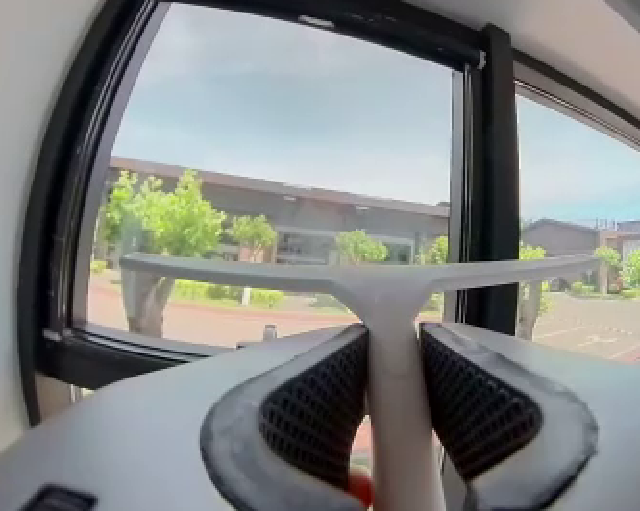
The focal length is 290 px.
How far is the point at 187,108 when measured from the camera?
0.591 m

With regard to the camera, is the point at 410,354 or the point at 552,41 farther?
the point at 552,41

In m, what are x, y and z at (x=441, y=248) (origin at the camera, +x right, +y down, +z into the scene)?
(0.297, -0.009, 0.684)

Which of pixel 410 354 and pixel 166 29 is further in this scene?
pixel 166 29

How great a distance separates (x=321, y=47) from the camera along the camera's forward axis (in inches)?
23.89

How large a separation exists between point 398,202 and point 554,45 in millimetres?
667

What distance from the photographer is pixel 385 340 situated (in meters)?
0.107

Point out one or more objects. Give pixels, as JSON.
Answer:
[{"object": "squeegee", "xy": [375, 281]}, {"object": "window", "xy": [277, 194]}]

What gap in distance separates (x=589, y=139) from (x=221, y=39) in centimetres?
124.1

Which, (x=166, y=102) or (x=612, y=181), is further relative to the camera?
(x=612, y=181)

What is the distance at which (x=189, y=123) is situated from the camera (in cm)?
59.5

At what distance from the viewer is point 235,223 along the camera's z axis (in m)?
0.630

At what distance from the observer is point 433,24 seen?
1.758 feet

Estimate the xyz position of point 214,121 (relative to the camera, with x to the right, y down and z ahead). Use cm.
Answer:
(-24.6, -28.2, 60.2)

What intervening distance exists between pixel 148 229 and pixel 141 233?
0.019 metres

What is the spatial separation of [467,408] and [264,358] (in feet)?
0.196

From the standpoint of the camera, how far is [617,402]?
40 mm

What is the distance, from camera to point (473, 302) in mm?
573
